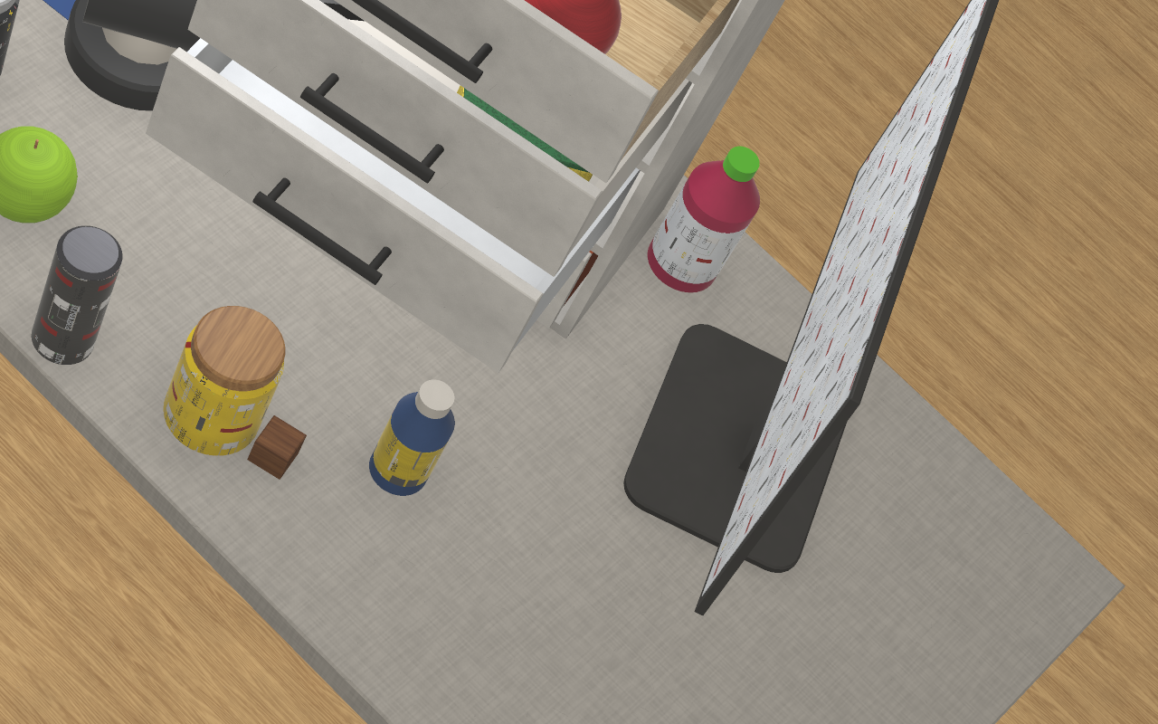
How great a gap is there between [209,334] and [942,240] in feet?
5.973

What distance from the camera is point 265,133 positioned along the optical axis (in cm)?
227.2

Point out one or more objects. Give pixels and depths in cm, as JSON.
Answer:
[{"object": "cube", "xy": [277, 447], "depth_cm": 234.1}, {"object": "can", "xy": [76, 294], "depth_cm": 227.1}]

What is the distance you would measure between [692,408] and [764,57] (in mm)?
1545

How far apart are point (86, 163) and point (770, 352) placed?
0.645m

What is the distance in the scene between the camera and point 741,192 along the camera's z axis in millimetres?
2521

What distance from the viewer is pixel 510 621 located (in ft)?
7.741

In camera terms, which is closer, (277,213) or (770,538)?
(277,213)

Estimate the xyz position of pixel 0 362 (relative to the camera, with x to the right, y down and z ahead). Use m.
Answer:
(-0.680, 0.001, 3.317)

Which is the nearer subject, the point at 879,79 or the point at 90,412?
the point at 90,412

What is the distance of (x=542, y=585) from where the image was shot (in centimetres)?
238.9

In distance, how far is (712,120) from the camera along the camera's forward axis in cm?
252.4

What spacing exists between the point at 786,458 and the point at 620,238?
0.320m

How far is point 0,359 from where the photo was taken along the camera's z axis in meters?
3.319

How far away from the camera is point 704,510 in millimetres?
2473

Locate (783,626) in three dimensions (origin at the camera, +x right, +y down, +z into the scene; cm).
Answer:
(17.7, 22.9, 244.5)

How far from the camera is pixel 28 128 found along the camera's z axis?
7.845 feet

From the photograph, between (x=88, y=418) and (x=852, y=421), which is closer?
(x=88, y=418)
